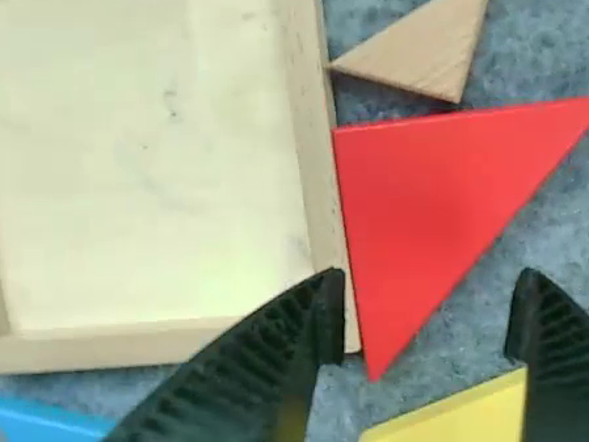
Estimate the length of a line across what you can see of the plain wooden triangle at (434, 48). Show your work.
Real span ≈ 2.3 cm
Endpoints: (411, 11), (462, 93)
Span in the image = √((462 - 411)² + (93 - 11)²) = 97 px
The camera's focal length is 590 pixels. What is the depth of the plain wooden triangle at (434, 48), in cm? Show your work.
Depth = focal length × real span / span in the image = 590 × 2.3 / 97 = 14.0 cm
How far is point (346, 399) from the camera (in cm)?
16.4
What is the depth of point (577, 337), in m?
0.10
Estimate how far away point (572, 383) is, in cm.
9.1
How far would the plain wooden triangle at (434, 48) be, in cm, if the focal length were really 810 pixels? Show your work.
Depth = focal length × real span / span in the image = 810 × 2.3 / 97 = 19.2 cm
